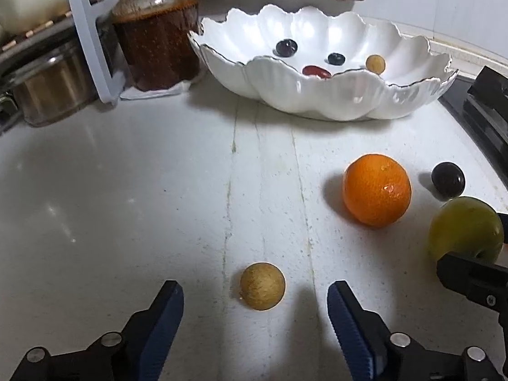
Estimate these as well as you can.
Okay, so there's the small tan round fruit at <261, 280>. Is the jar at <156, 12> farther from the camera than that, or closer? farther
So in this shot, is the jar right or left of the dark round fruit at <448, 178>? left
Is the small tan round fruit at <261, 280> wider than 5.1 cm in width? no
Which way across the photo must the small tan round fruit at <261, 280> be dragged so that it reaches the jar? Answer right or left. left
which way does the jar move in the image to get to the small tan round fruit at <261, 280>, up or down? down
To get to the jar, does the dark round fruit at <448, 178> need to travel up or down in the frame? up
